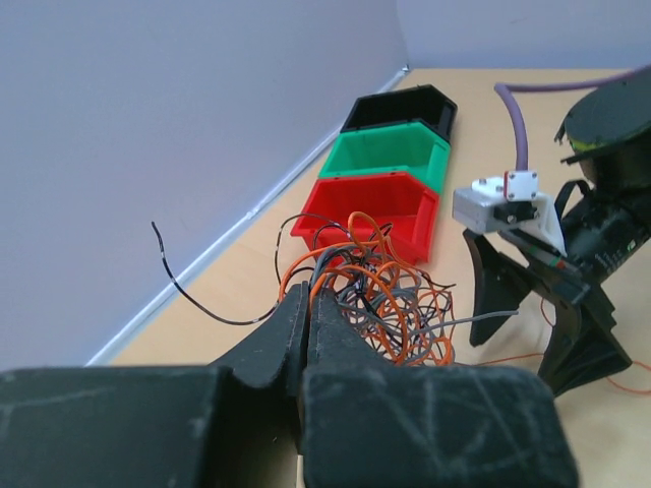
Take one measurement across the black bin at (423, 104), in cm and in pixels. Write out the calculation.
True size: about 18.1 cm
Edges: (354, 105), (455, 114)
Size in the image = sqrt((455 - 354)^2 + (114 - 105)^2) = 101 px
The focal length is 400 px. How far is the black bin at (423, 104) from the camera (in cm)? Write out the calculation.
Distance from the camera = focal length * true size / size in the image = 400 * 18.1 / 101 = 71.7 cm
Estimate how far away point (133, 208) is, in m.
0.609
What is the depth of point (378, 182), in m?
0.570
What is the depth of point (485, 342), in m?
0.392
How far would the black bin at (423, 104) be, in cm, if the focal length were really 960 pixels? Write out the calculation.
Distance from the camera = focal length * true size / size in the image = 960 * 18.1 / 101 = 172.0 cm
